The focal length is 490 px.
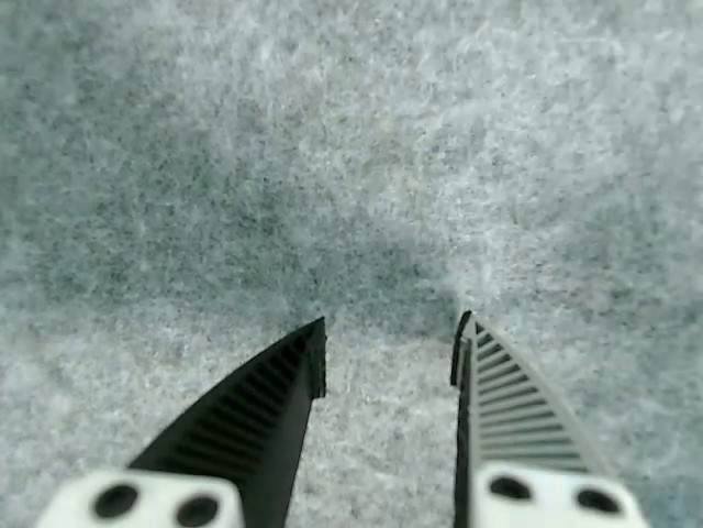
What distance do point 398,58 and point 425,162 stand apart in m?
0.02

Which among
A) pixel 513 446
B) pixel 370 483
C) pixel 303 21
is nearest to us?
pixel 513 446

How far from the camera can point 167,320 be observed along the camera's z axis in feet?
0.42

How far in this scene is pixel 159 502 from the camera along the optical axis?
0.07 meters

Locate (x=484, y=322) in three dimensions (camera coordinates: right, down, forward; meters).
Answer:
(0.032, 0.014, 0.120)

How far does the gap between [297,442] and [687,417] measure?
0.10 m

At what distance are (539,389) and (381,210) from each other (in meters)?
0.05

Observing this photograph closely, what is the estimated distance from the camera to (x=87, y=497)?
0.07 metres

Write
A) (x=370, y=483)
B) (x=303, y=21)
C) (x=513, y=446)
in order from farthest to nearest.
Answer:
(x=370, y=483), (x=303, y=21), (x=513, y=446)

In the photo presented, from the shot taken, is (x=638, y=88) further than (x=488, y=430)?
Yes

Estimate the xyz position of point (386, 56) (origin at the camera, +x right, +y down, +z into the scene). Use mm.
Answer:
(8, -47, 113)

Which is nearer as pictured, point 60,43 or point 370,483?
point 60,43

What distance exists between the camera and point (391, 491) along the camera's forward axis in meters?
0.14

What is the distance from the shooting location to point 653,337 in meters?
0.13

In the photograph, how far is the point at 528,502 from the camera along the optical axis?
0.07 metres

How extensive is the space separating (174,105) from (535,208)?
3.50 inches

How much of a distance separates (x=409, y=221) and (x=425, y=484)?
0.239 ft

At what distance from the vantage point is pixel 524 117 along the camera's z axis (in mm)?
115

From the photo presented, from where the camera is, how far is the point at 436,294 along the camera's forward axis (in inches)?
4.92

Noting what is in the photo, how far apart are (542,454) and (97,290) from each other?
0.11 metres

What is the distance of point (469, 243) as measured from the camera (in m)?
0.12

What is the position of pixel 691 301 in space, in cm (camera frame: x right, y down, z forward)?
(8.5, 0.9, 12.4)

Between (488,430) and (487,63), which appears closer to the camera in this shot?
(488,430)
